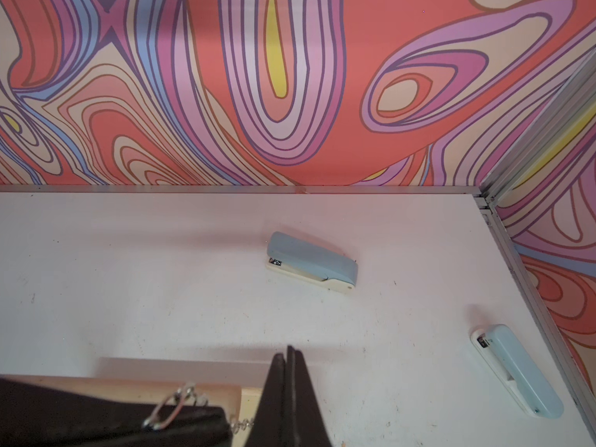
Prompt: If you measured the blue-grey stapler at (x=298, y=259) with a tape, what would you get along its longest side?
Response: I make the blue-grey stapler at (x=298, y=259) about 0.144 metres.

